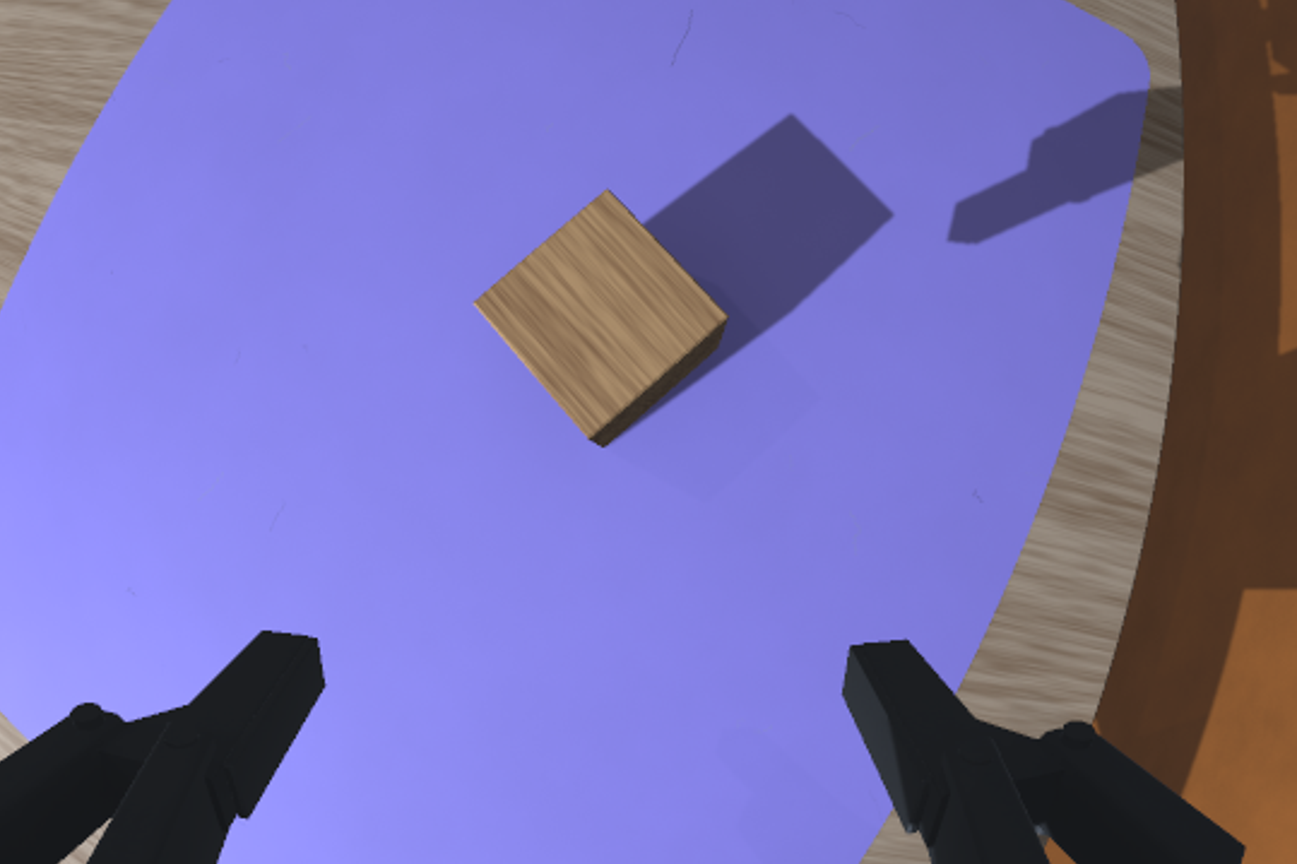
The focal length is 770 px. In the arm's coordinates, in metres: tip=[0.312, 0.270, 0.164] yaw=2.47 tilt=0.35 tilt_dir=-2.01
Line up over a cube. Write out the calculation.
Cube: pixel (605, 318)
Going straight down, the gripper lands at: (624, 584)
Gap right in the picture ≈ -0.003 m
Gap up in the picture ≈ 0.071 m
Picture right, in the arm's axes = (cos(yaw), sin(yaw)) = (cos(2.47), sin(2.47)) = (-0.783, 0.622)
Picture up, in the arm's axes = (-sin(yaw), cos(yaw)) = (-0.622, -0.783)
Move = gap right · picture right + gap up · picture up = -0.003 · (-0.783, 0.622) + 0.071 · (-0.622, -0.783) = (-0.042, -0.057) m
Goal = tip + move = (0.312, 0.270) + (-0.042, -0.057) = (0.270, 0.213) m
Length of the move = √((-0.042)² + (-0.057)²) = 0.071 m
Lined up before the move (within 0.02 m)? 0.071 ≥ 0.02, so no
